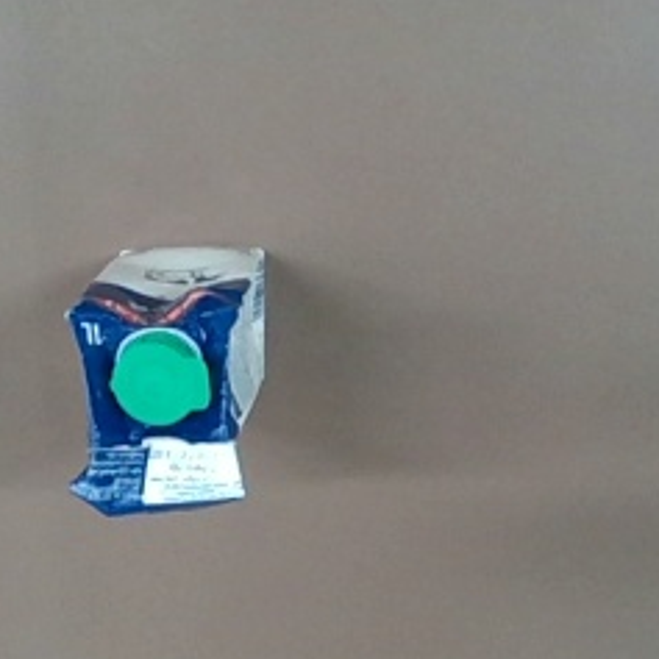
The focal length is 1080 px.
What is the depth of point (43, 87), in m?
0.538
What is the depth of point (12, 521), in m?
0.589
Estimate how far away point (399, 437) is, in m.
0.579
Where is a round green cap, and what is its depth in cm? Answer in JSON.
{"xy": [159, 365], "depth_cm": 37.0}
